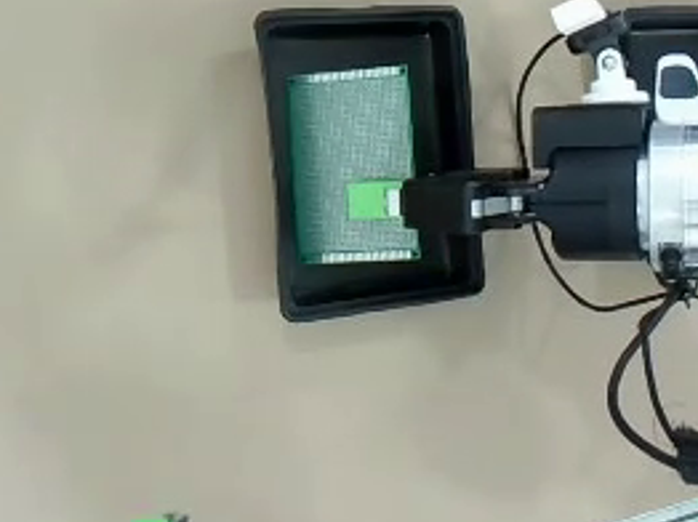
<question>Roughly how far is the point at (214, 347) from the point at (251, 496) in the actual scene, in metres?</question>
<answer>0.103</answer>
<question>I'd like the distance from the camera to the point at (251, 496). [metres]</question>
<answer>0.619</answer>
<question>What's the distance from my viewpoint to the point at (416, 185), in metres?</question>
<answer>0.527</answer>
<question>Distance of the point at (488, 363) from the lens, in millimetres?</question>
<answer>666</answer>
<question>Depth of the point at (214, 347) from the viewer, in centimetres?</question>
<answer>60.3</answer>
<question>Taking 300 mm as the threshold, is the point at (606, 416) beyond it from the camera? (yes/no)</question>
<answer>Yes.</answer>
